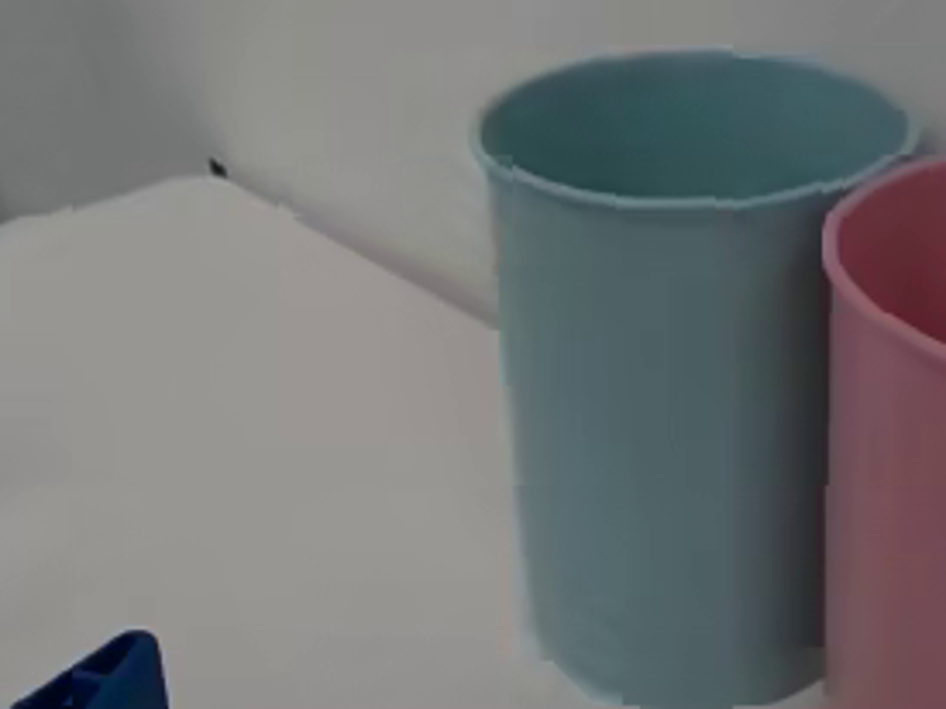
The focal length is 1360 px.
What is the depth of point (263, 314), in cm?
83.8
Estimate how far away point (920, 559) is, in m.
0.383
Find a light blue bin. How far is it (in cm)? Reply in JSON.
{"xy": [662, 301], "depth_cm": 44.9}
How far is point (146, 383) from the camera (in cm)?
76.5
